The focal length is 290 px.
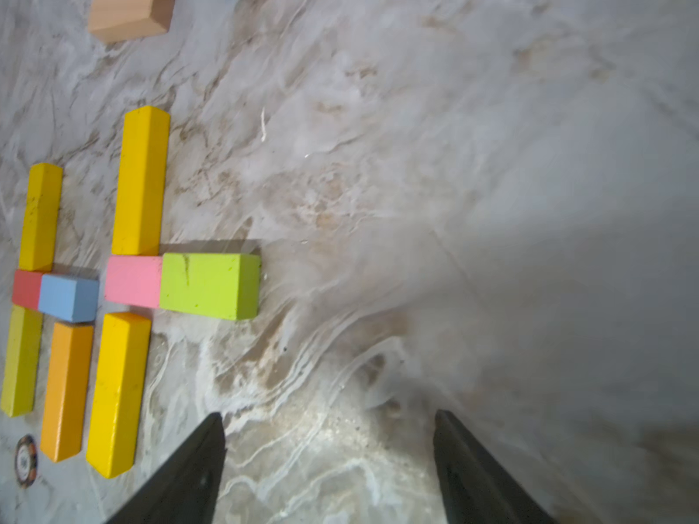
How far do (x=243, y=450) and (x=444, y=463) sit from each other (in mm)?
105

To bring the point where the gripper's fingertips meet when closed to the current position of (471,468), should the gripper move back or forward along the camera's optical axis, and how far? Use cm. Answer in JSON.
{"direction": "back", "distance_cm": 2.2}

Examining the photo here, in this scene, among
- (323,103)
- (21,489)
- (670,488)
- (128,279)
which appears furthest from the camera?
(21,489)

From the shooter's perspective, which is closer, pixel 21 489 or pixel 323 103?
pixel 323 103

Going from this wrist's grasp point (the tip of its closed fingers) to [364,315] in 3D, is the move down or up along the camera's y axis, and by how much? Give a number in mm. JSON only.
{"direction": "up", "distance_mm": 29}

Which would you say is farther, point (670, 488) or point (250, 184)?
point (250, 184)

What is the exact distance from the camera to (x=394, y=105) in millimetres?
126

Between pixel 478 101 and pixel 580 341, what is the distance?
8.4 centimetres

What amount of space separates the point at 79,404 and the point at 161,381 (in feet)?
0.312

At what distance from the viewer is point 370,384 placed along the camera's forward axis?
0.122 metres

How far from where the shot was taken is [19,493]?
24.8cm

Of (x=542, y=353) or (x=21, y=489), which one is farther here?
(x=21, y=489)

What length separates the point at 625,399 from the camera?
9.1 centimetres

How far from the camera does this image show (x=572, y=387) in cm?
9.6

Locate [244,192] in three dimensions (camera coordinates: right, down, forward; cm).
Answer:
(-5.8, -3.6, 15.8)

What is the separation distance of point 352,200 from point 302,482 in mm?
120

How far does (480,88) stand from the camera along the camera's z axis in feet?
0.370

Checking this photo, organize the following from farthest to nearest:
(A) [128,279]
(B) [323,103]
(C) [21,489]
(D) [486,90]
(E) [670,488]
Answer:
(C) [21,489]
(A) [128,279]
(B) [323,103]
(D) [486,90]
(E) [670,488]

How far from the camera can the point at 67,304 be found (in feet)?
0.668

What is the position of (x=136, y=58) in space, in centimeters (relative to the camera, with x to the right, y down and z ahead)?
(-16.3, -14.5, 21.3)

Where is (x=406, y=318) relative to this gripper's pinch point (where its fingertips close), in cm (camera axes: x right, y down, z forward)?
(2.8, -3.0, 2.3)

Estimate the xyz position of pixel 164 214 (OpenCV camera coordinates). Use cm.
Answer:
(-12.2, -2.9, 18.6)

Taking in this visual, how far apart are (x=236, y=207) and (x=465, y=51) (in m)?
0.126

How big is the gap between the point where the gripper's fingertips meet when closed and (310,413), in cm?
4.1

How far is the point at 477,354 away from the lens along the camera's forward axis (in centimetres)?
10.7

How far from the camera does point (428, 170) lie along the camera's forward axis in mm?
118

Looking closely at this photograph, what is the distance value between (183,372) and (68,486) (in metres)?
0.162
